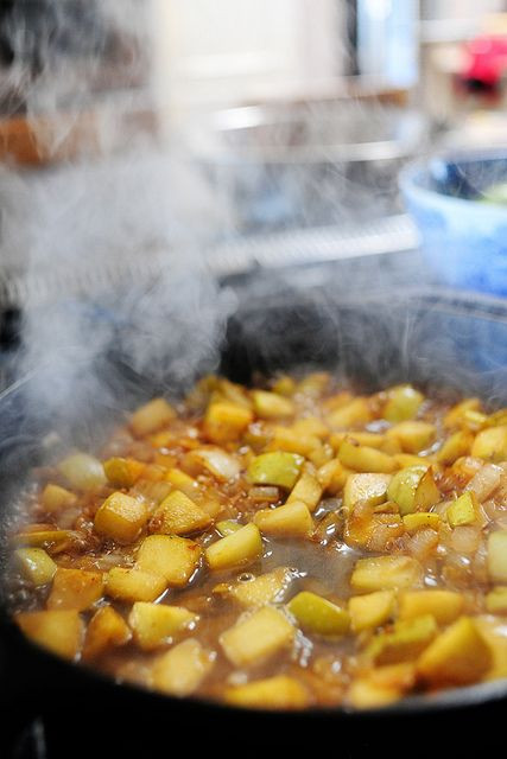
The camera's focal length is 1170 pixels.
Query: The diced apple chunk at (268, 694) — how long is it? (in inches)
Result: Approximately 0.9 inches.
